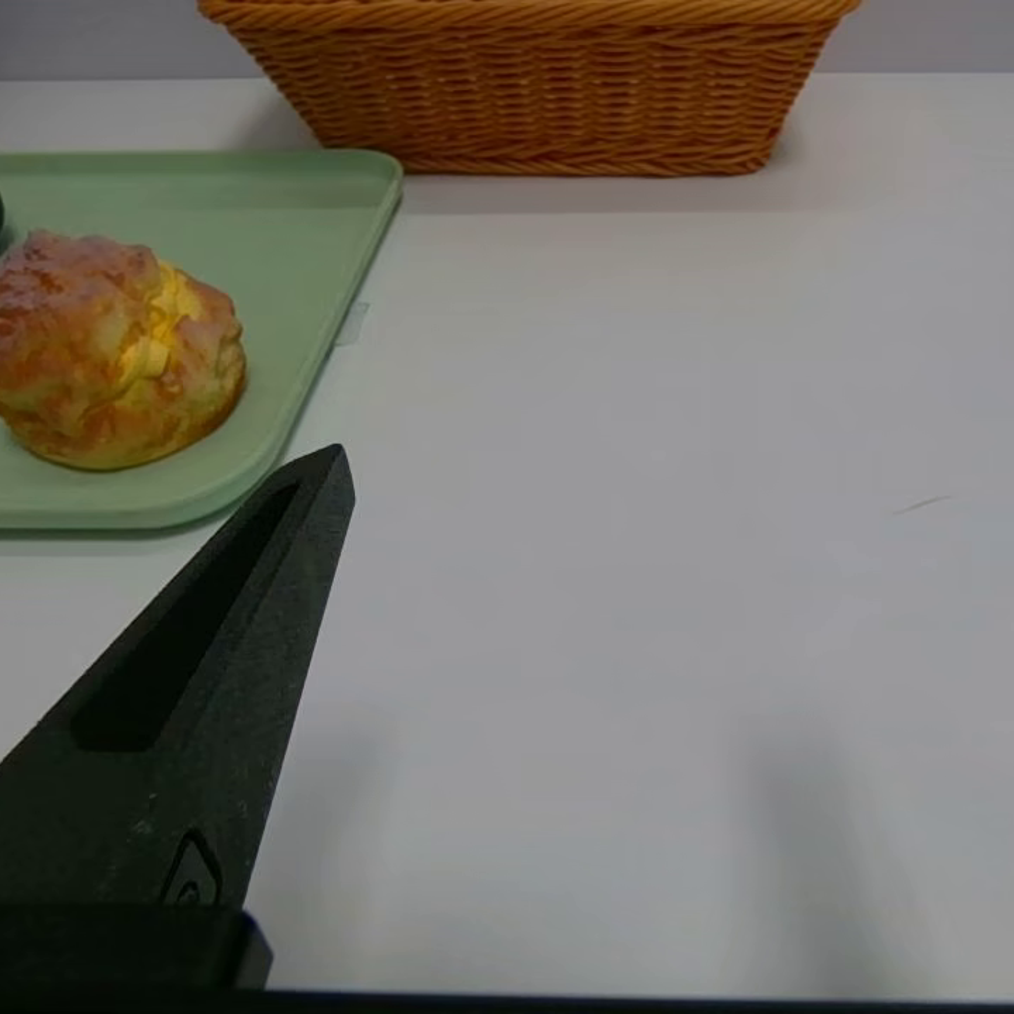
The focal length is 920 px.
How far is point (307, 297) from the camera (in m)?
0.363
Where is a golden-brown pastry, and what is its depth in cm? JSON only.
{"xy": [107, 335], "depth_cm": 26.1}
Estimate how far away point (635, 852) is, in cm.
19.3
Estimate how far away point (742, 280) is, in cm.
37.3
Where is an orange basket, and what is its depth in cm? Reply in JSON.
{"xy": [476, 86], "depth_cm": 41.8}
